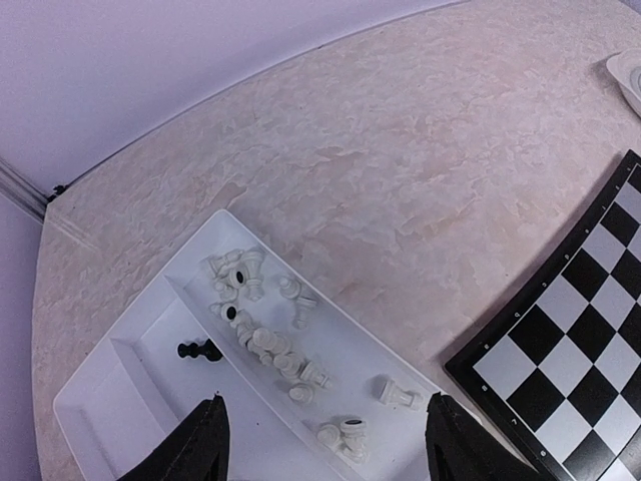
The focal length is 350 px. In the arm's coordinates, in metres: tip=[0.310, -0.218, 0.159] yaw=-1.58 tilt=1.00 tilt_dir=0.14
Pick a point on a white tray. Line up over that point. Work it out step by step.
White tray: at (111, 402)
Where the gripper would land: (374, 421)
Offset right in the picture ≈ -0.247 m
Offset up in the picture ≈ 0.005 m
Picture right, in the arm's axes = (cos(yaw), sin(yaw)) = (cos(-1.58), sin(-1.58)) = (-0.009, -1.000)
Picture up, in the arm's axes = (-sin(yaw), cos(yaw)) = (1.000, -0.009)
Move = offset right · picture right + offset up · picture up = -0.247 · (-0.009, -1.000) + 0.005 · (1.000, -0.009) = (0.007, 0.247) m
New position = tip + move = (0.310, -0.218) + (0.007, 0.247) = (0.317, 0.029) m
Length of the move = √(0.007² + 0.247²) = 0.247 m
Already lined up (within 0.02 m)? 0.247 ≥ 0.02, so no
